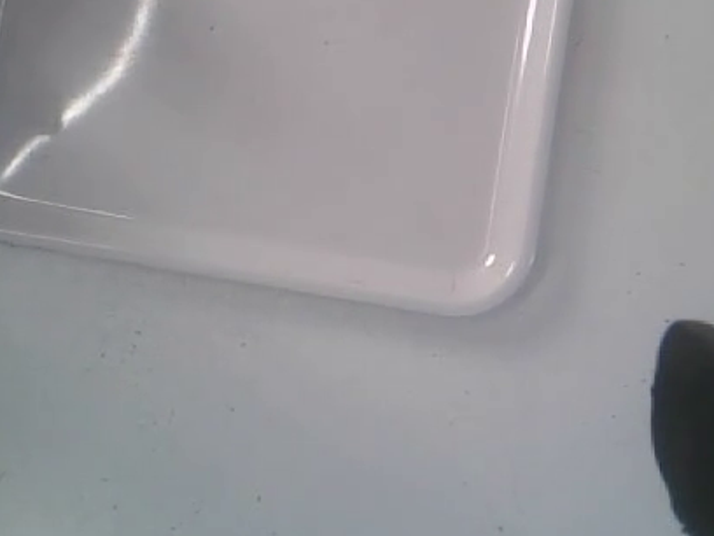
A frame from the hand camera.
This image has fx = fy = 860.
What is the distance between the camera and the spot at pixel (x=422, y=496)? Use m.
around 0.352 m
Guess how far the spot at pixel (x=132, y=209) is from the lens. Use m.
around 0.363 m
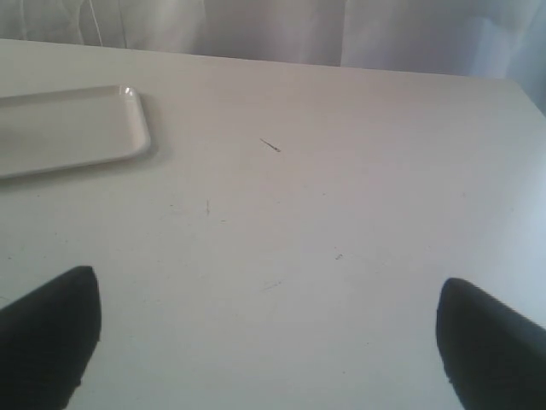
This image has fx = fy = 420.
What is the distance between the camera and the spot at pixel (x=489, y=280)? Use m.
around 0.318 m
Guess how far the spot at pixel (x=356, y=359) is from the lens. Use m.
around 0.265 m
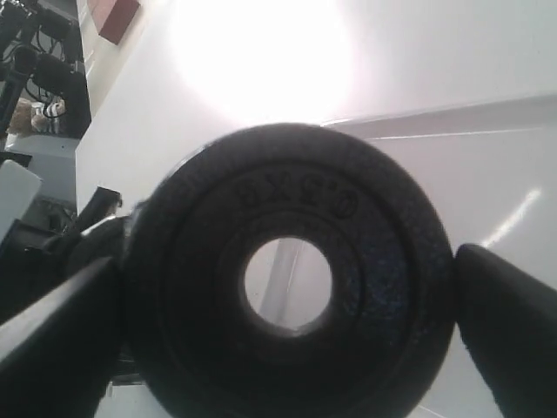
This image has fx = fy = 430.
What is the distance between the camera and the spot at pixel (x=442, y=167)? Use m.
around 0.273 m
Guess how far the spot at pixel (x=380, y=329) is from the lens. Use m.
around 0.103 m
